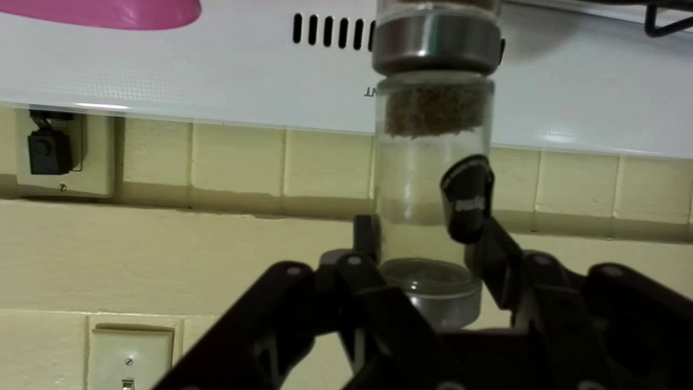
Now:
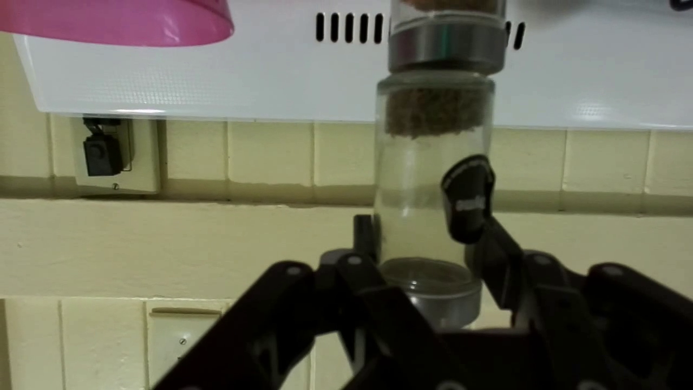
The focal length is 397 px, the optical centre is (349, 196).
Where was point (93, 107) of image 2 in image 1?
[42, 98]
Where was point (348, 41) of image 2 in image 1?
[328, 45]
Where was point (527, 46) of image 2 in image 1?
[506, 64]
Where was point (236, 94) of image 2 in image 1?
[203, 93]
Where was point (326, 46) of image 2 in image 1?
[304, 49]
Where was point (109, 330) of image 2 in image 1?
[44, 348]
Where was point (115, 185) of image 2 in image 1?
[62, 186]
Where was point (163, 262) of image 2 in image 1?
[111, 273]
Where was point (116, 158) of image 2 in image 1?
[65, 156]
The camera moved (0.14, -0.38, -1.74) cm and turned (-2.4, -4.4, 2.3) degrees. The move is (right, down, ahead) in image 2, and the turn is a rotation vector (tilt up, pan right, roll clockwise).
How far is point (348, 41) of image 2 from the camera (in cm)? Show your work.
In image 1: (328, 45)
Lens distortion: small
Corrected for the turn = (328, 45) rotated by (2.4, 4.4, -2.3) degrees = (352, 26)
Shift in y = 26 - 41 = -15 px
Pixels from centre = 26 - 196 = -170 px
Depth = (focal length * move down - pixels from centre * move ahead) / shift = (397 * (-0.38) - (-170) * (-1.74)) / (-15) = (-150.86 - 295.8) / (-15) = -446.66 / (-15) = 29.8 cm
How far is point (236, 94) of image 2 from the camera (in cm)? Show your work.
In image 1: (203, 93)
Lens distortion: small
Corrected for the turn = (203, 93) rotated by (2.4, 4.4, -2.3) degrees = (231, 83)
Shift in y = 83 - 94 = -11 px
Pixels from centre = 83 - 196 = -113 px
Depth = (focal length * move down - pixels from centre * move ahead) / shift = (397 * (-0.38) - (-113) * (-1.74)) / (-11) = (-150.86 - 196.62) / (-11) = -347.48 / (-11) = 31.6 cm
